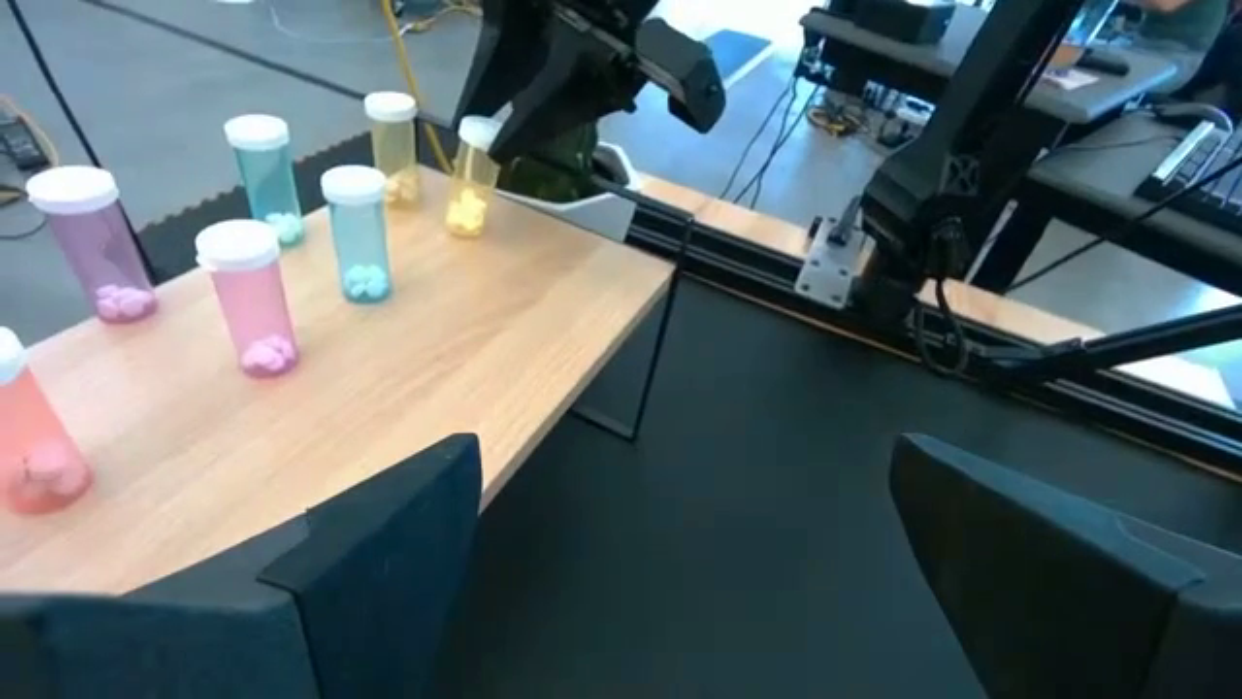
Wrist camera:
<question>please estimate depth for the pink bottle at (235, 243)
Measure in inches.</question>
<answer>8.9 in.</answer>
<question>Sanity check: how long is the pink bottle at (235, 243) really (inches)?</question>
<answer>2.6 in.</answer>
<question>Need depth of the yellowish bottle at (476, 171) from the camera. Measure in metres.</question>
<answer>0.343 m.</answer>
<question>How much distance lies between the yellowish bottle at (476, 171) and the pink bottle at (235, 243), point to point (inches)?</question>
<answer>5.6 in.</answer>
